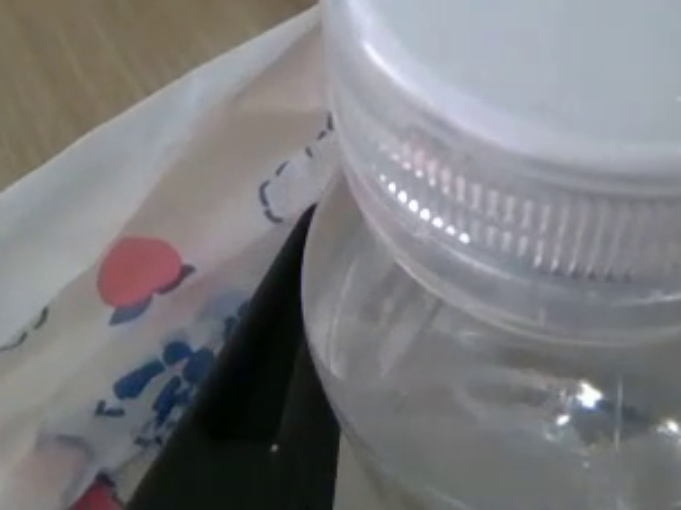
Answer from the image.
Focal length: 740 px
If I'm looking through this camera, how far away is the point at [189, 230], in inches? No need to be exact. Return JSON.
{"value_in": 9}
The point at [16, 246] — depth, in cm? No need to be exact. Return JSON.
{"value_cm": 21}
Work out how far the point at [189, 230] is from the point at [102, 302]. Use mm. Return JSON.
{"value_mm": 33}
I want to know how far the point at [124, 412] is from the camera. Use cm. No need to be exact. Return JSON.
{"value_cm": 26}
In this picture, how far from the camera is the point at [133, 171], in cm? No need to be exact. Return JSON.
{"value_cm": 21}
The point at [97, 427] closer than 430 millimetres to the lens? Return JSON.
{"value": true}
